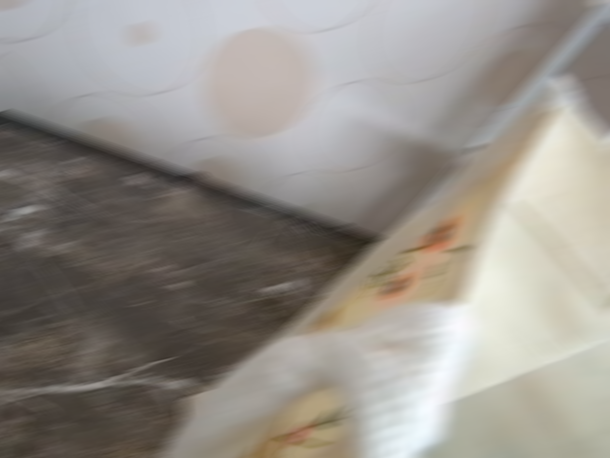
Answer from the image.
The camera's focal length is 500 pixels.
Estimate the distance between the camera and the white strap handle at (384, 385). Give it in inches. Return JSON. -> {"value_in": 3.1}
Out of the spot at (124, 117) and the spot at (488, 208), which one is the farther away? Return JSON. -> {"value": "spot at (124, 117)"}
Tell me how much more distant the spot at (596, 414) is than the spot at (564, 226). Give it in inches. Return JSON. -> {"value_in": 3.3}
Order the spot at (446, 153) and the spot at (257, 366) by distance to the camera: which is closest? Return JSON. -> {"value": "spot at (257, 366)"}
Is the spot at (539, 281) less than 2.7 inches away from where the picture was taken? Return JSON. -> {"value": false}
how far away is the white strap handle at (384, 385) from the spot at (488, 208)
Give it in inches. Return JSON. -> {"value_in": 2.5}
